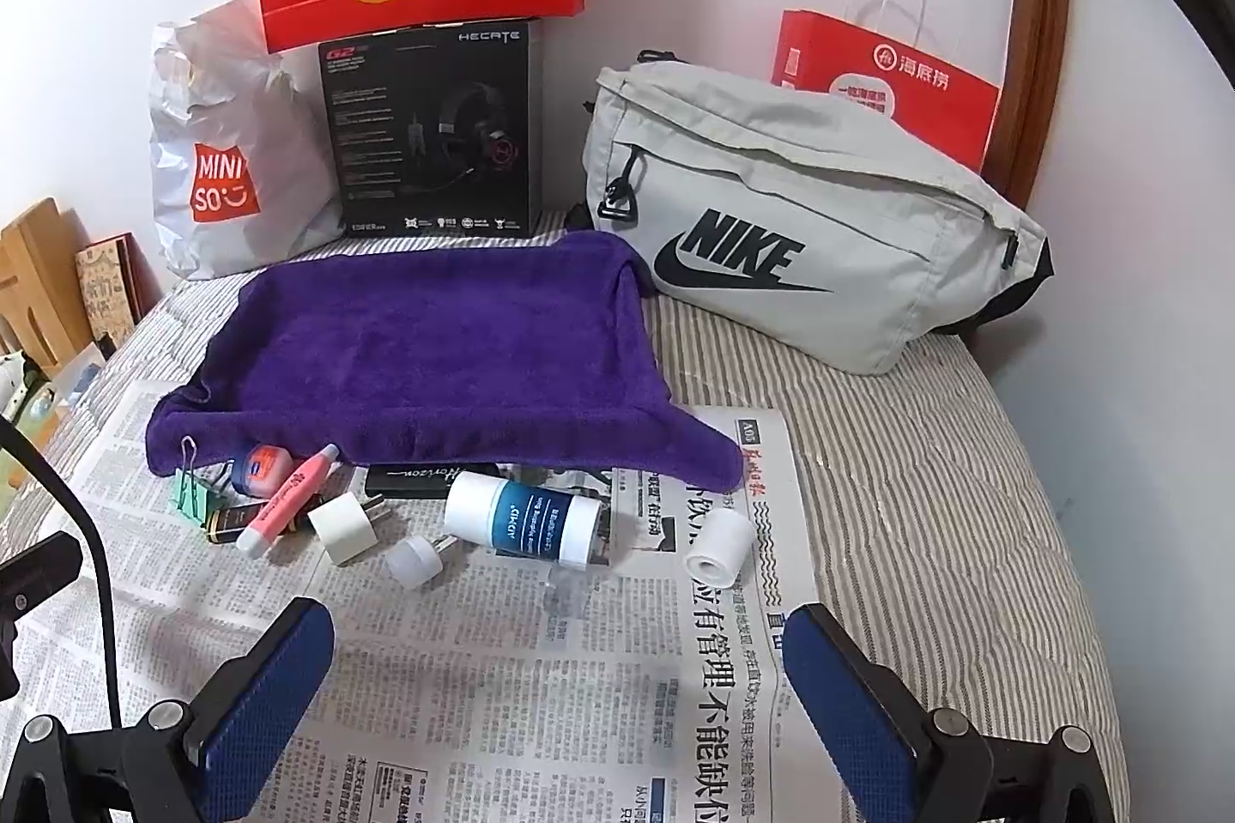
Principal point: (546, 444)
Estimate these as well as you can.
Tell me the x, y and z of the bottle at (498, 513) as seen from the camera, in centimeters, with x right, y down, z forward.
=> (-3.0, 3.0, 25.5)
